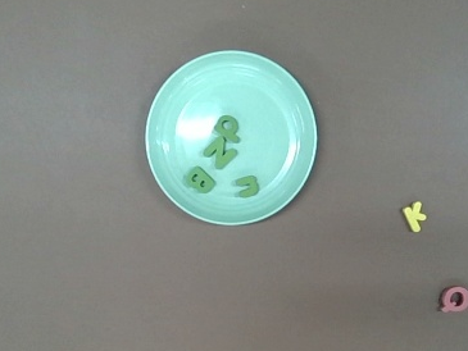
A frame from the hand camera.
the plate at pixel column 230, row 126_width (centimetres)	19.9
